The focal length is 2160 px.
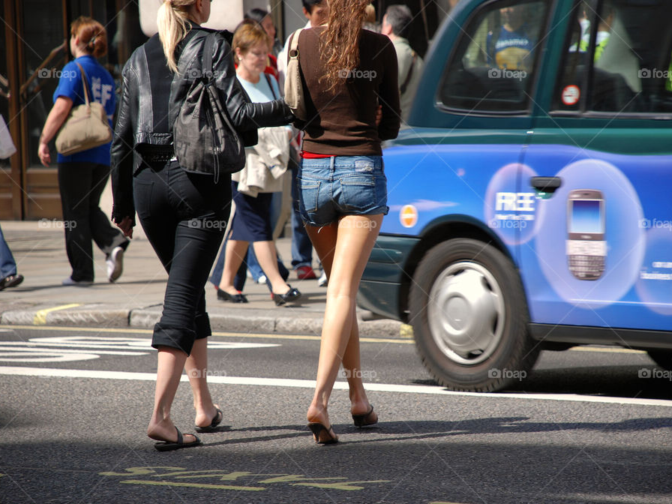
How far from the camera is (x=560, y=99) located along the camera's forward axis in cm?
1039

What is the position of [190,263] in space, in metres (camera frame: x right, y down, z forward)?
(-0.58, 0.05, 8.57)

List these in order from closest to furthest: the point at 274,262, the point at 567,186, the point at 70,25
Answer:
the point at 567,186, the point at 274,262, the point at 70,25

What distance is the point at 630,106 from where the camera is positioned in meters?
9.96

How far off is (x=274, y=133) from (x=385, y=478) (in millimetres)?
9862

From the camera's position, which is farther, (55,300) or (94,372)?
(55,300)

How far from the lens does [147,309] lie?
16489 millimetres

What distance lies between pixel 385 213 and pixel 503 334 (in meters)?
1.80

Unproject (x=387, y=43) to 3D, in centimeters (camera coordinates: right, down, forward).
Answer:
(21, -85, 884)

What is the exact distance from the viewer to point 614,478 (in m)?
7.59

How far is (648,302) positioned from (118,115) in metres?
2.52

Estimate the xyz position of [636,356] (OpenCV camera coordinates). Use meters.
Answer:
(1.84, 0.64, 13.25)

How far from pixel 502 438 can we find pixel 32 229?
20.0 meters

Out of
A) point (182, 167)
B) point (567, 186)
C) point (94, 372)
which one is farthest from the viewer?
point (94, 372)

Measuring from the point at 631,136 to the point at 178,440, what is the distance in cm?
259

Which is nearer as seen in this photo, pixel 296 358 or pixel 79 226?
pixel 296 358

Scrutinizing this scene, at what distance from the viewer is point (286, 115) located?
28.2 ft

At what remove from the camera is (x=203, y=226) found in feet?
28.2

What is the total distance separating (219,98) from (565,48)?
253 centimetres

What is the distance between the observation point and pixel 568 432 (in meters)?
9.04

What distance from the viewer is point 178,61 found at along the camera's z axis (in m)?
8.54

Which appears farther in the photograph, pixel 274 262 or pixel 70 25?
pixel 70 25

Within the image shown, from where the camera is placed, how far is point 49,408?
406 inches
